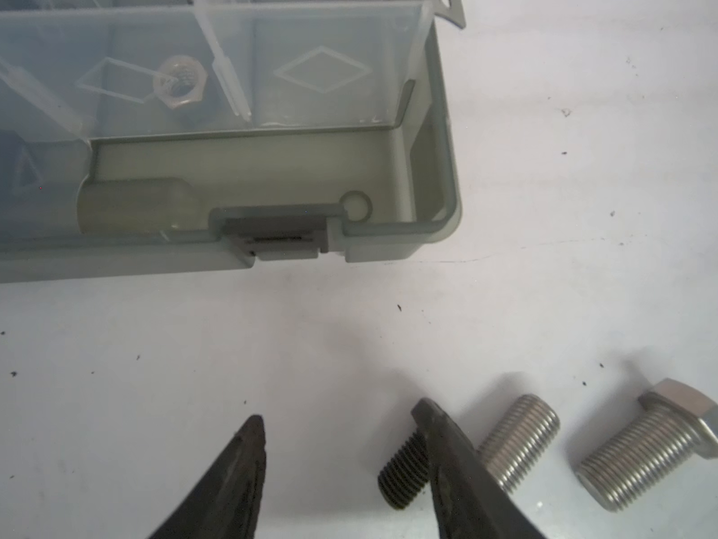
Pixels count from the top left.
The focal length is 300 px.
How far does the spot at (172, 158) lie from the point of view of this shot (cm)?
That's 13.7cm.
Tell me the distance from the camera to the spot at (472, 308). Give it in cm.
I'd estimate 13.4cm.
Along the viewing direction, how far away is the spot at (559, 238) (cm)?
I'd estimate 14.2cm.
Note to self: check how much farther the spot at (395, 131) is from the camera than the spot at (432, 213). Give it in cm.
It's 3.9cm deeper.
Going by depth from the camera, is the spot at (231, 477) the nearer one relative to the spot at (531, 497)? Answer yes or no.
yes
